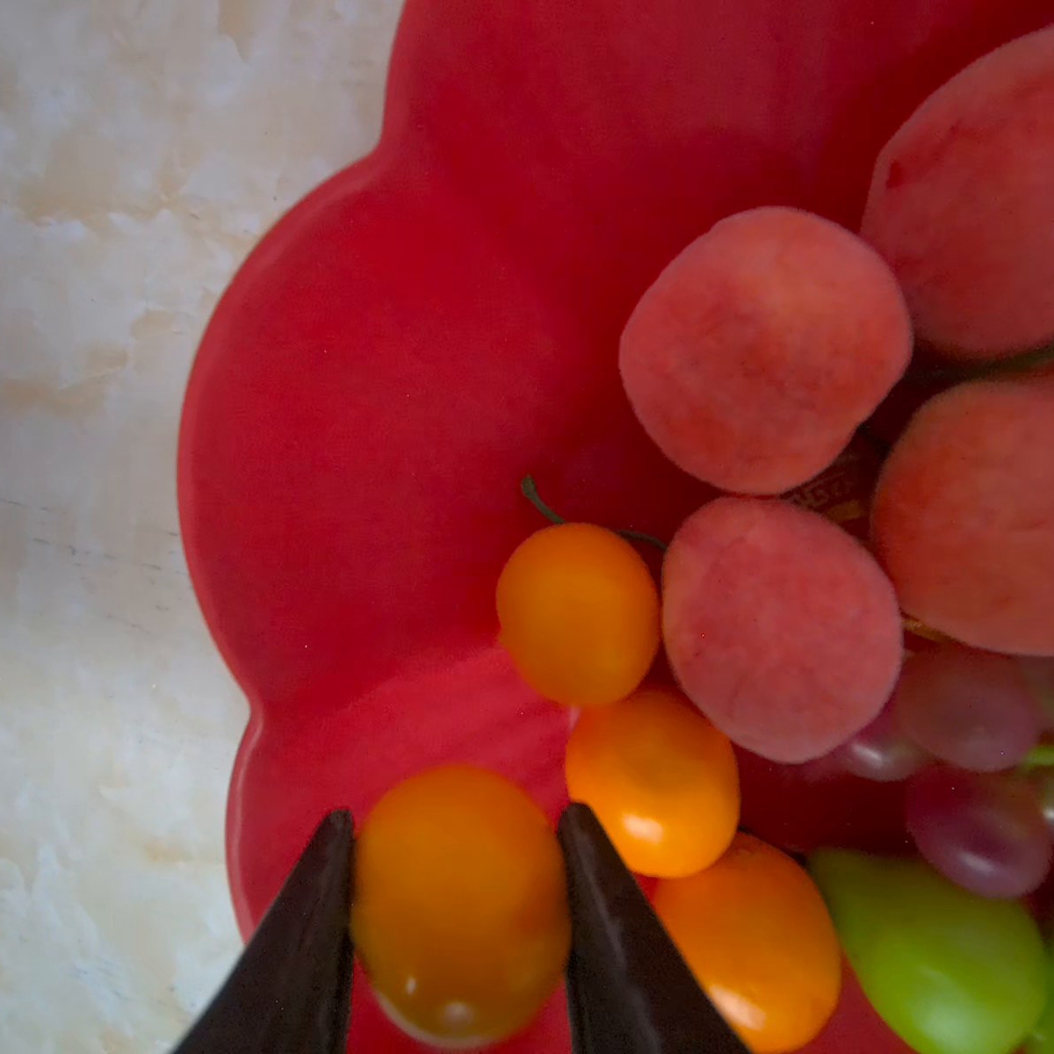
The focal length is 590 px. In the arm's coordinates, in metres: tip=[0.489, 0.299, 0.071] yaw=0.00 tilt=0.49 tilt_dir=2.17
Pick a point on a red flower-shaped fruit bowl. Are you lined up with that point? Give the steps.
Red flower-shaped fruit bowl: at (368, 411)
Going straight down, the gripper lands at: (452, 839)
Gap right in the image ≈ -0.020 m
Gap up in the image ≈ 0.065 m
Image right, in the arm's axes = (cos(yaw), sin(yaw)) = (cos(0.00), sin(0.00)) = (1.000, 0.000)
Image up, in the arm's axes = (-sin(yaw), cos(yaw)) = (0.000, 1.000)
Move = gap right × image right + gap up × image up = -0.020 × (1.000, 0.000) + 0.065 × (0.000, 1.000) = (-0.020, 0.065) m
New position = tip + move = (0.489, 0.299) + (-0.020, 0.065) = (0.469, 0.364) m
Length of the move = √((-0.020)² + 0.065²) = 0.068 m
Lined up (within 0.02 m)? 0.068 ≥ 0.02, so no
